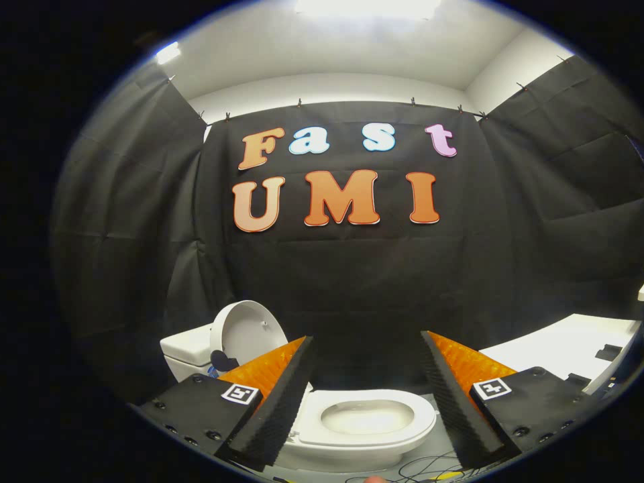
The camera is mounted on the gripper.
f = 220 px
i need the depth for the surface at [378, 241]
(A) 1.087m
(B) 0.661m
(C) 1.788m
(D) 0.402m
A
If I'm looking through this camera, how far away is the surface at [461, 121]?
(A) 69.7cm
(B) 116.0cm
B
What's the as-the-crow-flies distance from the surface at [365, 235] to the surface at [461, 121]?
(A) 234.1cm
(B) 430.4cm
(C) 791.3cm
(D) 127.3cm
D
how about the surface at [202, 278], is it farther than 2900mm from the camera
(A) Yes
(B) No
B
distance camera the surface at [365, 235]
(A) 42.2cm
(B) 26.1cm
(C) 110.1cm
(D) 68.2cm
C
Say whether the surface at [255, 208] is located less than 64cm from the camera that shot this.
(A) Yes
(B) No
B
